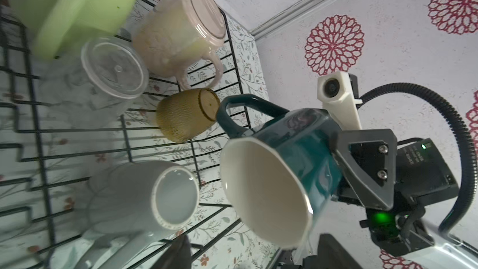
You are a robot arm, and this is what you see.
Horizontal alignment with the amber tumbler requires moving which way, left or right?
Going by the photo, left.

how much to nudge the hand left or right for the yellow-green mug
[m]
Close to 0.156 metres left.

How far ahead of your fingertips is the yellow-green mug, counting only the way the gripper faces (m)?
About 0.128 metres, forward only.

how much do we translate the arm in the plane at right angles to the fingers to target the dish rack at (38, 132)
[m]
Just 0.221 metres left and 0.004 metres up.

Tool tip moves 0.1 metres along its heading. Still short of the amber tumbler afterwards?
yes

How far ahead, along the approach direction, is the dish rack from the gripper fingers (m)?
Close to 0.110 metres.

